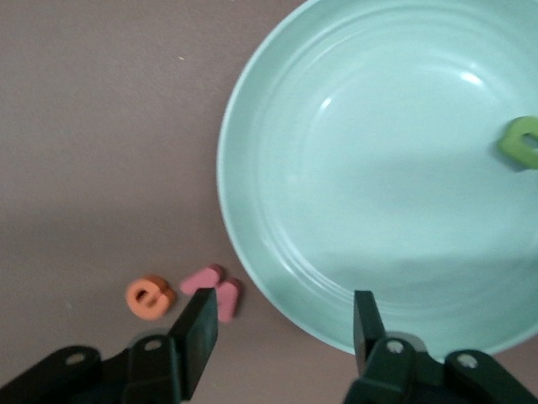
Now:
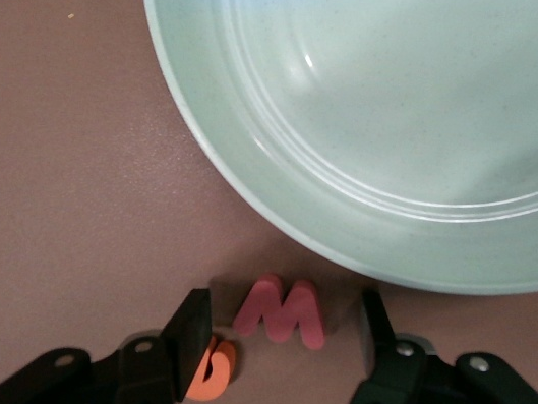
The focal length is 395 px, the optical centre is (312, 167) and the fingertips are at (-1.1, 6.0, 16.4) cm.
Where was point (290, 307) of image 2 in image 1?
[219, 291]
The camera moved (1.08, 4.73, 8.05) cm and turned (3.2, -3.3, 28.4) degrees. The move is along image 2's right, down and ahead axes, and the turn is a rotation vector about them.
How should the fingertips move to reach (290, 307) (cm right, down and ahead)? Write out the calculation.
Match in image 1: (219, 291)
Lens distortion: small
Corrected for the turn = (219, 291) rotated by (-3.2, 3.3, -28.4) degrees = (316, 338)
Shift in y = 338 − 307 = 31 px
Pixels from centre = 338 − 167 = 171 px
Depth = (focal length × move down − pixels from centre × move ahead) ÷ shift = (395 × 4.73 − 171 × 8.05) ÷ 31 = (1868.35 − 1376.55) ÷ 31 = 491.8 ÷ 31 = 15.9 cm
Right of the camera = (x − centre x) × depth ÷ focal length = (290 − 312) × 15.9 ÷ 395 = -0.9 cm
Down from the camera = (y − centre y) × depth ÷ focal length = (307 − 167) × 15.9 ÷ 395 = 5.6 cm
From the fingertips = (right, down, depth) − fingertips = (-0.9, 5.6, 15.9) − (-1.1, 6.0, 16.4) = (0.2, -0.4, -0.5) cm
Between the fingers? yes
